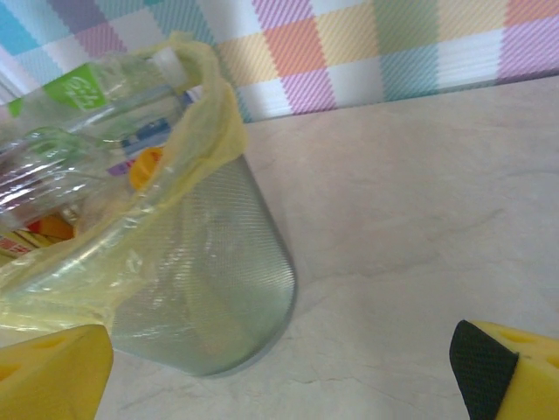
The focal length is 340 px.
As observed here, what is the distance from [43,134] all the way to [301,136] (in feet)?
1.44

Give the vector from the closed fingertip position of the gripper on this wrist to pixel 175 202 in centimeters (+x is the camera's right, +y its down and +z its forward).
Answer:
(-6.0, -4.0, 11.0)

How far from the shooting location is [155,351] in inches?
11.90

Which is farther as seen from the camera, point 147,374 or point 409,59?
point 409,59

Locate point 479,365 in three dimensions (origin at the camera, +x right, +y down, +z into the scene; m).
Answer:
(0.049, 0.037, 0.081)

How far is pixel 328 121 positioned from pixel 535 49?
32.4 cm

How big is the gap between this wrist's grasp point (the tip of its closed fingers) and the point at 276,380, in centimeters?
32.4

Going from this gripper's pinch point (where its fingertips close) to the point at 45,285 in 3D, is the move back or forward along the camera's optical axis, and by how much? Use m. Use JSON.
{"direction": "forward", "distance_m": 0.089}

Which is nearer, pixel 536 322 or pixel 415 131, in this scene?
pixel 536 322

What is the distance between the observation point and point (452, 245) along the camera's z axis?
1.329 ft

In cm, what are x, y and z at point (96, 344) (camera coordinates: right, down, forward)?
(-4.5, 3.4, 8.6)

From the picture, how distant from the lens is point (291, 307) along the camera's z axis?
41.7cm

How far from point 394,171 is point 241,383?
0.35 m

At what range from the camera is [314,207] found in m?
0.51

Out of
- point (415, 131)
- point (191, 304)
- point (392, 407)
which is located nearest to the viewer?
point (191, 304)

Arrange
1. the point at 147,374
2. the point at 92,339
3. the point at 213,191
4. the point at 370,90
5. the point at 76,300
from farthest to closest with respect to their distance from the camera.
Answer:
the point at 370,90 → the point at 147,374 → the point at 213,191 → the point at 76,300 → the point at 92,339

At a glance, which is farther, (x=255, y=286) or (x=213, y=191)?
(x=255, y=286)

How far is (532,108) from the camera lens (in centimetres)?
48.5

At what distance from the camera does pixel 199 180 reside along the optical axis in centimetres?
22.2

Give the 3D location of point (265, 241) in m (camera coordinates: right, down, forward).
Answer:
(-0.010, 0.030, 0.337)

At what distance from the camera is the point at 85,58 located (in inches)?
26.20

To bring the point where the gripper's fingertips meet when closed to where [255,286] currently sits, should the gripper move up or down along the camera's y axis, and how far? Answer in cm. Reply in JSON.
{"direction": "down", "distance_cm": 3.7}

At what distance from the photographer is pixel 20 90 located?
76.5 cm

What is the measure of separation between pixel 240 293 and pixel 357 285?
0.17 m

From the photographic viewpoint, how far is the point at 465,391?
0.287 ft

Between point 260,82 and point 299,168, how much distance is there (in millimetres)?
193

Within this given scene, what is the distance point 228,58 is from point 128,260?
512mm
